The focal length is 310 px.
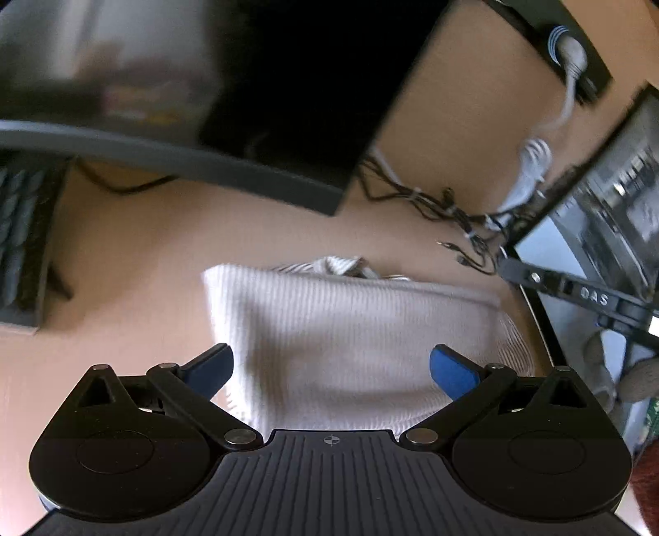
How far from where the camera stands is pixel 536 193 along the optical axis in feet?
1.341

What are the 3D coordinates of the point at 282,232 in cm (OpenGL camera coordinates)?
(-4.3, 3.7, -27.7)

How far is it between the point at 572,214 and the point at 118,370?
58.1 cm

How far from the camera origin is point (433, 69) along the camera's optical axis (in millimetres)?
287

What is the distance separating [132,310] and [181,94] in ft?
0.447

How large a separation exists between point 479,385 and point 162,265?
21.0 centimetres

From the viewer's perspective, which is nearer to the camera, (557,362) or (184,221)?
(184,221)

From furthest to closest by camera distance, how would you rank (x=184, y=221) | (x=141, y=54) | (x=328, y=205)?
(x=184, y=221)
(x=328, y=205)
(x=141, y=54)

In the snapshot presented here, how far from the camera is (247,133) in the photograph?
5.52 inches

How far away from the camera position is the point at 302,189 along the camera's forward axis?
165mm

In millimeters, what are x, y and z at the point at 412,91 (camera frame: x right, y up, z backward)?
(98, 216, -311)

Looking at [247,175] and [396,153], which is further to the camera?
[396,153]

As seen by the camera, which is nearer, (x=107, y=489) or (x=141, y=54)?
(x=107, y=489)

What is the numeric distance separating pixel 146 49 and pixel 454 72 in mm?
333

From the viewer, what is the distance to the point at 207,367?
107mm

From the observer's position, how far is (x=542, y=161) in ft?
1.195

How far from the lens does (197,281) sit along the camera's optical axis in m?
0.210

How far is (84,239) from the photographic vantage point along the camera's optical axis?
177 mm

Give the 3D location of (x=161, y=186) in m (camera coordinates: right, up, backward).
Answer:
(-0.152, 0.079, -0.242)

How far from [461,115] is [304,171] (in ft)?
0.990

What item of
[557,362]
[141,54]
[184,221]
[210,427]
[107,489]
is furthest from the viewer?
[557,362]

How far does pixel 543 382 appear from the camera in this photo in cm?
7.5

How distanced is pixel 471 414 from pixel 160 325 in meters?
0.184
